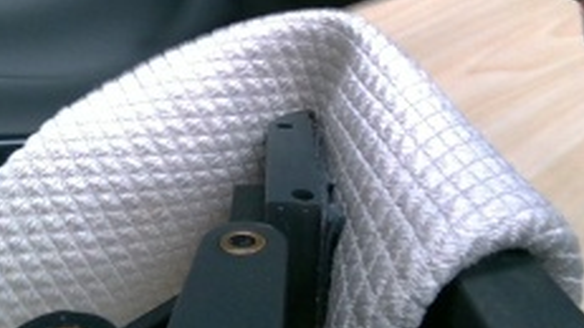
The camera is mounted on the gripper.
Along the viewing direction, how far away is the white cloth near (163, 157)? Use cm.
8.5 cm
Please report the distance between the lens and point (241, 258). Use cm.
6.9 cm
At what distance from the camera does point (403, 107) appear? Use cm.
8.4 cm
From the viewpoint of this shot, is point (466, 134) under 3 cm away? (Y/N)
N
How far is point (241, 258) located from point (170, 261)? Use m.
0.026 m
